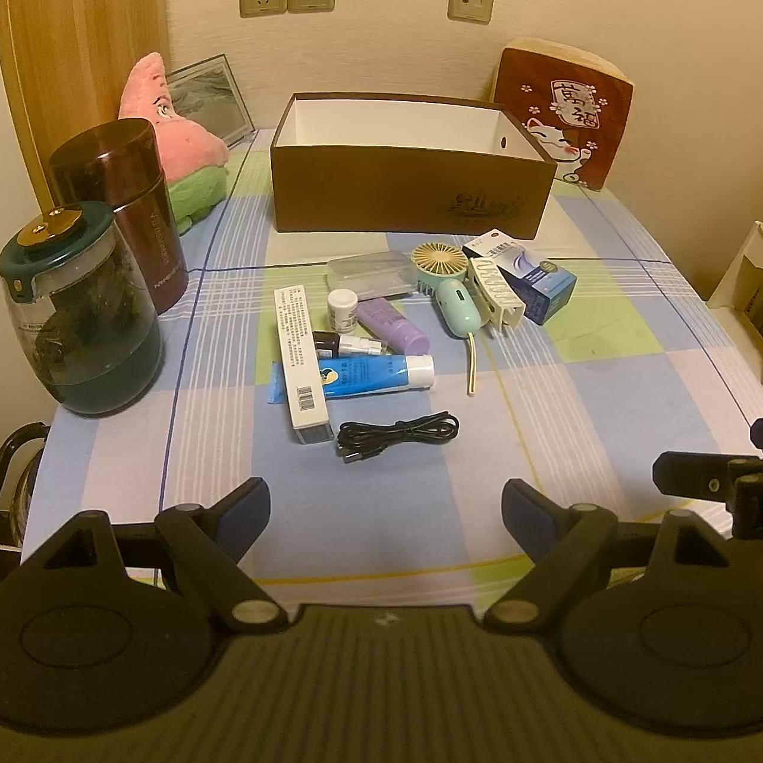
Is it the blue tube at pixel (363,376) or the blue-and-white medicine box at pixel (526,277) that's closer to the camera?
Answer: The blue tube.
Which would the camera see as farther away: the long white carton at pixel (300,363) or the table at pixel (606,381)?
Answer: The table.
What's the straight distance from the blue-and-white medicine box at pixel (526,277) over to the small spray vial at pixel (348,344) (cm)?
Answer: 20.2 cm.
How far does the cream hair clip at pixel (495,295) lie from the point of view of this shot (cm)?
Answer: 40.9 cm.
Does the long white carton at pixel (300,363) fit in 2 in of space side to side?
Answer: Yes.
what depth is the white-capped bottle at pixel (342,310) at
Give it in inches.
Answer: 15.0 in.
